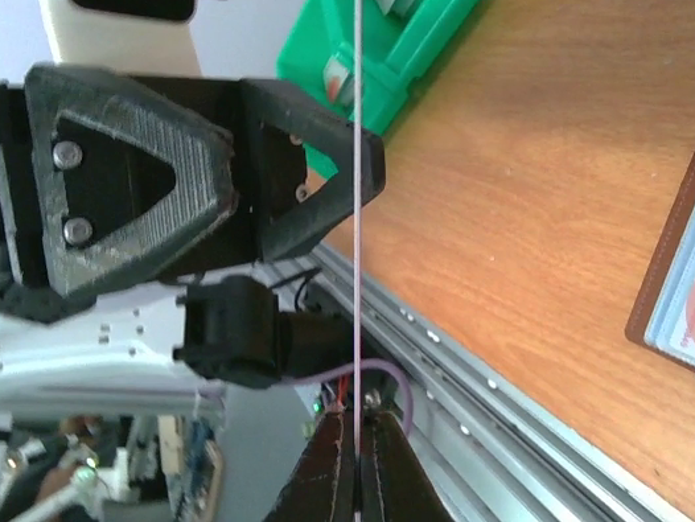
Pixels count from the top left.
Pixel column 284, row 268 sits 0.678m from the camera.
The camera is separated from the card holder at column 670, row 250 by 0.242m.
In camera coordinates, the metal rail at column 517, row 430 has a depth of 0.325m.
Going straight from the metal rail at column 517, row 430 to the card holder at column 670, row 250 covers 0.146m.
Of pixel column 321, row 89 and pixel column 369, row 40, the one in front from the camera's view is pixel column 369, row 40.
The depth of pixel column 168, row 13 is 0.175m.
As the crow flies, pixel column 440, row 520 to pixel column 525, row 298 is 0.287m.
